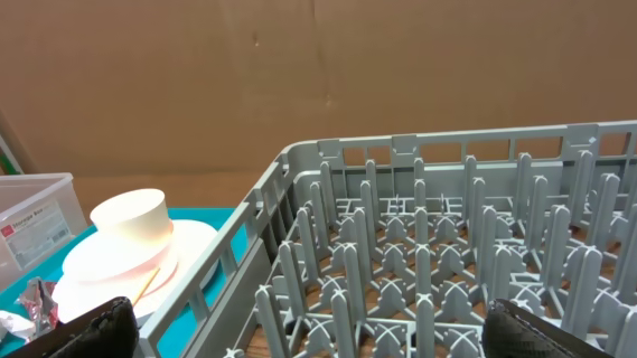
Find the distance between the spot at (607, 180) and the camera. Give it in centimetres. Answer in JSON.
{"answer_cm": 31.5}
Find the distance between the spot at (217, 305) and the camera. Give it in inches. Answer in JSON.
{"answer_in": 11.2}
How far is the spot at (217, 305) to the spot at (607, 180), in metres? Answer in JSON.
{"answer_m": 0.343}
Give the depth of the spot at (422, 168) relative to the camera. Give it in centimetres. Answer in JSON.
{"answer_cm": 41.3}
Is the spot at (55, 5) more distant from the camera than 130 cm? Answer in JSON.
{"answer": false}
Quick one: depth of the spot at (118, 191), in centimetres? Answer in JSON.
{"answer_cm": 70.4}
